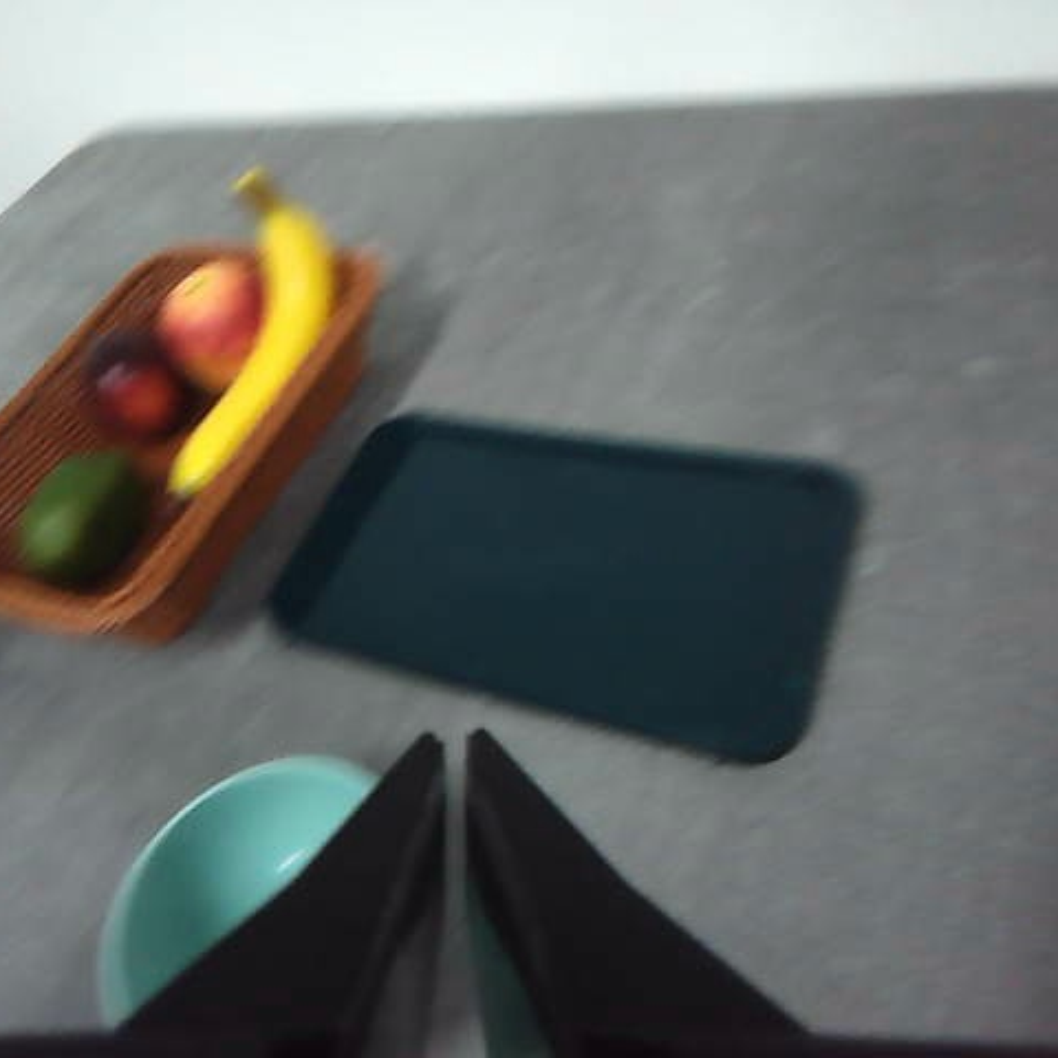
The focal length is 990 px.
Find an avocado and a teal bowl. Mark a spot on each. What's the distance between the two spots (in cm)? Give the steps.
Avocado: at (82, 519), depth ~ 51.8 cm
Teal bowl: at (247, 836), depth ~ 39.9 cm
Offset in the image plane ~ 16.9 cm
Depth offset = 51.8 - 39.9 = 11.9 cm
Total distance = sqrt(offset in the image plane**2 + depth offset**2) = sqrt(16.9**2 + 11.9**2) = 20.7 cm
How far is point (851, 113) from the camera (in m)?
0.667
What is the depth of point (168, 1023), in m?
0.067
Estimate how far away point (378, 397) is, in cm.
60.8
